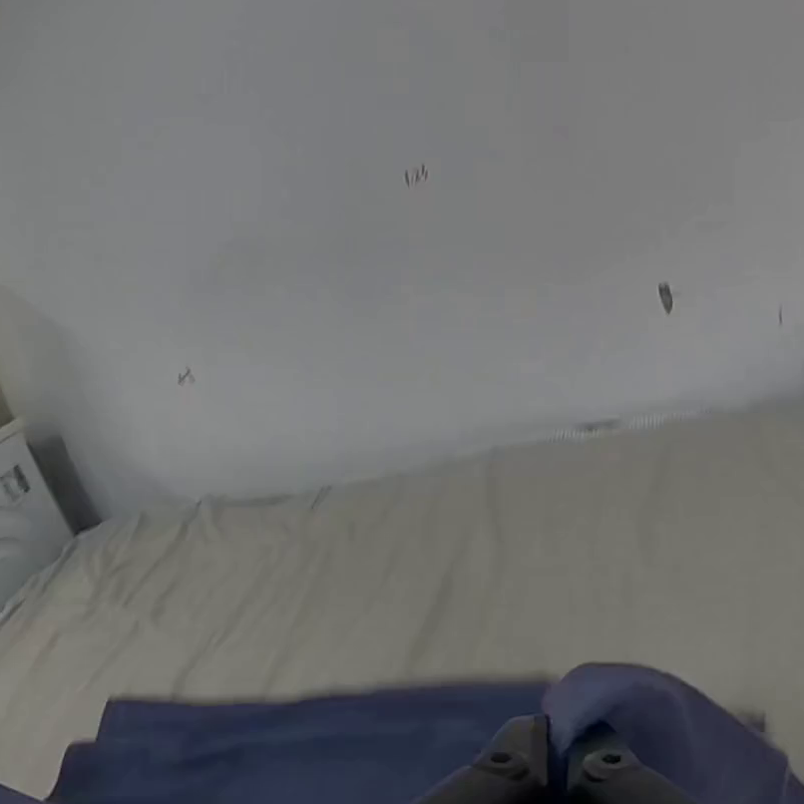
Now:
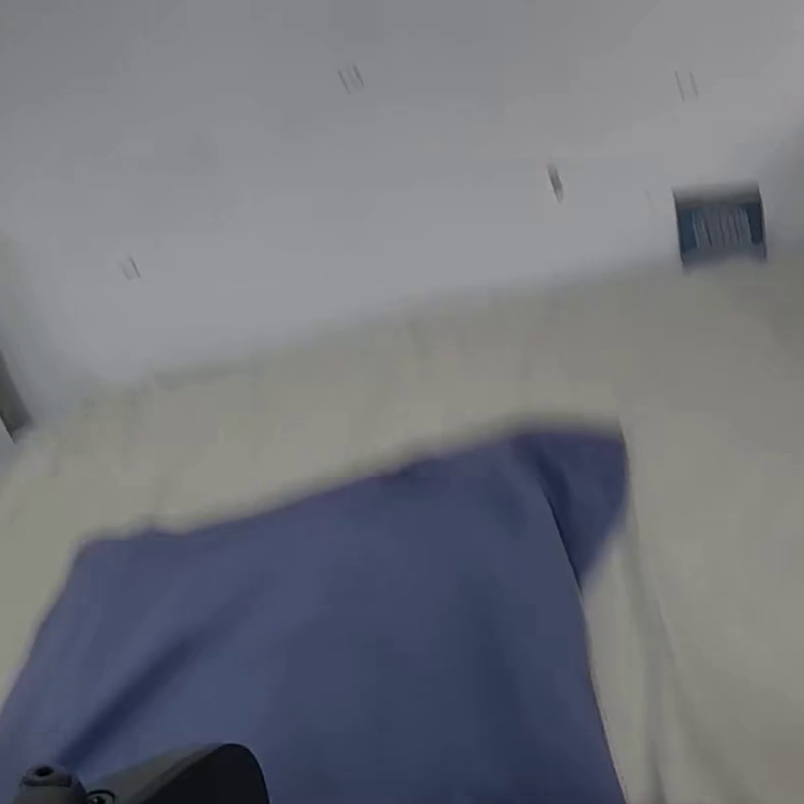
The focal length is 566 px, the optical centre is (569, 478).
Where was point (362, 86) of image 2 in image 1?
[433, 175]
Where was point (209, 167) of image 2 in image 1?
[263, 266]
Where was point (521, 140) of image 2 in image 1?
[626, 244]
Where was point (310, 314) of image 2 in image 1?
[379, 442]
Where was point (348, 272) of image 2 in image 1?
[422, 398]
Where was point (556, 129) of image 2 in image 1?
[668, 230]
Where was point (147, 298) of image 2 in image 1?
[201, 407]
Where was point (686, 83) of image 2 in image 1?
out of view
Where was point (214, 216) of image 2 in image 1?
[270, 323]
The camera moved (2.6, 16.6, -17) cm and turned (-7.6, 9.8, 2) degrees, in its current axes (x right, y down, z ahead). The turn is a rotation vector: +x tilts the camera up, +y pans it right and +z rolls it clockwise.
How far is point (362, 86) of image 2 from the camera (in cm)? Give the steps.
In image 1: (433, 175)
Lens distortion: too large to triangulate
Depth: about 84.7 cm
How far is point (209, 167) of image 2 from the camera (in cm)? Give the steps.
In image 1: (263, 266)
Lens distortion: too large to triangulate
Depth: about 88.5 cm
